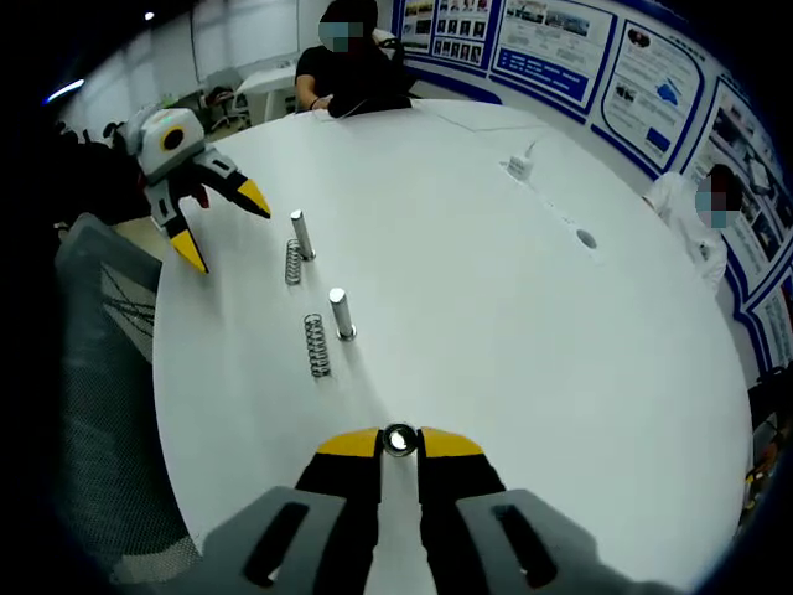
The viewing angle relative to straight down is 34 deg.
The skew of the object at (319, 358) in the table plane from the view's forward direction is 20 deg.
